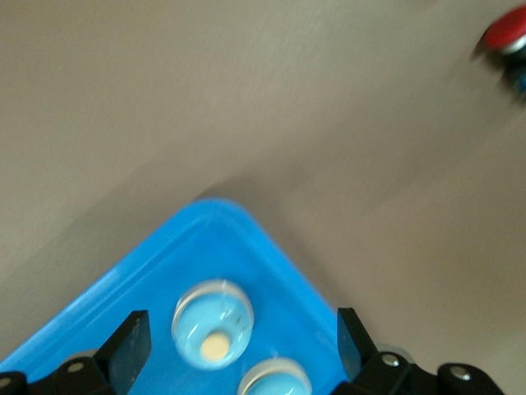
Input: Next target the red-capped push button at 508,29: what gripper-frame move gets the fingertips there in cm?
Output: right by 20.9 cm, up by 18.5 cm, forward by 11.3 cm
